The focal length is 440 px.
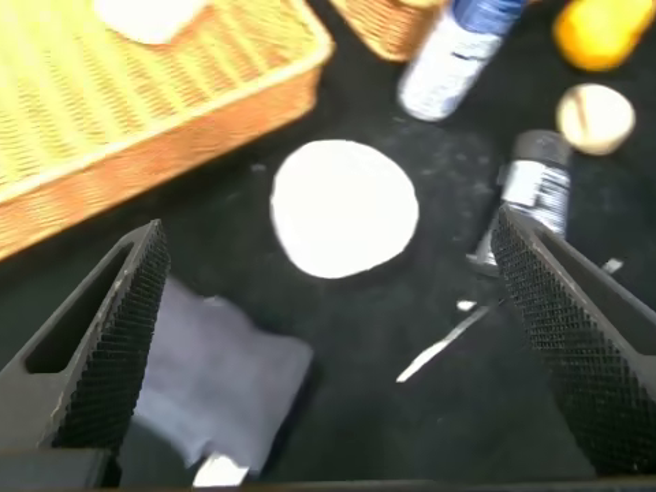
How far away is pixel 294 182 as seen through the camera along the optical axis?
322 mm

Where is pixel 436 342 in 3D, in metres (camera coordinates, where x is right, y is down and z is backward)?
(0.081, 0.073, -0.341)

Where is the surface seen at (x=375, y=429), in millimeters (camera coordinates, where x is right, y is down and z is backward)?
(32, 126, -307)

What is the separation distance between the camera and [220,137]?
336 millimetres

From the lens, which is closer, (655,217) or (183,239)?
(183,239)

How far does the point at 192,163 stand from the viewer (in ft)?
1.123

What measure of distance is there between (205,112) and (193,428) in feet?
0.666

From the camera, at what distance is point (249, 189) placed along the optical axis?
0.354 m

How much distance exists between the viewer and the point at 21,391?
2.64 inches

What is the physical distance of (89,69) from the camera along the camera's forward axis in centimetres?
35.2

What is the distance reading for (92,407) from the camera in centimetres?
7.5

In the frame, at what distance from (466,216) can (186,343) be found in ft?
0.841

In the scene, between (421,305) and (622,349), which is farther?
(421,305)

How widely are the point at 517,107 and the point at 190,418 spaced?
0.409 m

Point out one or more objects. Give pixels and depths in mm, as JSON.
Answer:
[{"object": "cloth", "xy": [212, 376], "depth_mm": 257}]

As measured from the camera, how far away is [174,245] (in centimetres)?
32.4

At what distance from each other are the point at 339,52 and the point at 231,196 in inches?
7.43

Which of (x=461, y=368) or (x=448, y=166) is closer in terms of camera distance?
(x=461, y=368)
